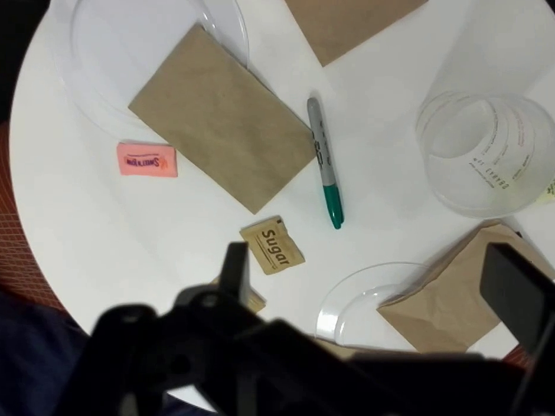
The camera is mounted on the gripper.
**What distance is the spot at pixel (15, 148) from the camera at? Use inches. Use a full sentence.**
From where the picture was taken, the spot at pixel (15, 148) is about 17.6 inches away.

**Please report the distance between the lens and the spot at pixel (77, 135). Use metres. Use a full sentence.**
Relative to the camera, the spot at pixel (77, 135) sits at a depth of 0.436 metres.

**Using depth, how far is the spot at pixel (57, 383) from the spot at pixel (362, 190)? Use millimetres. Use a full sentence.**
Measured point to point, the spot at pixel (57, 383) and the spot at pixel (362, 190) are 737 millimetres apart.

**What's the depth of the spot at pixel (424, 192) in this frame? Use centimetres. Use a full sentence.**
The spot at pixel (424, 192) appears at a camera distance of 43.3 centimetres.

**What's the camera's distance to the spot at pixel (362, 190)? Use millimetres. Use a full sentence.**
The distance between the lens and the spot at pixel (362, 190) is 437 millimetres.

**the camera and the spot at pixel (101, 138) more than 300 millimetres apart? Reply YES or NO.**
YES

